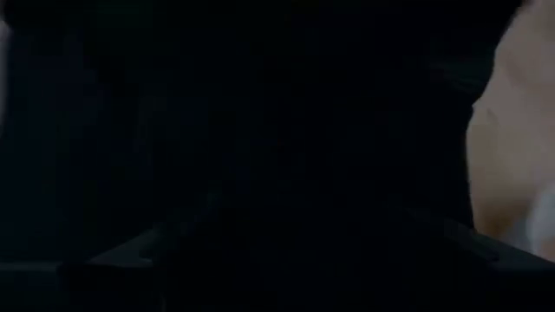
the point at (167, 91) depth (from camera) ... 0.14 metres
depth reading for the point at (525, 37) ... 0.16 metres
camera range to the point at (24, 28) ... 0.15 metres
the point at (90, 90) depth (from camera) ... 0.14 metres
the point at (32, 81) distance from lens ... 0.14 metres
depth to the point at (174, 106) ... 0.14 metres
the point at (94, 88) range from camera ... 0.14 metres
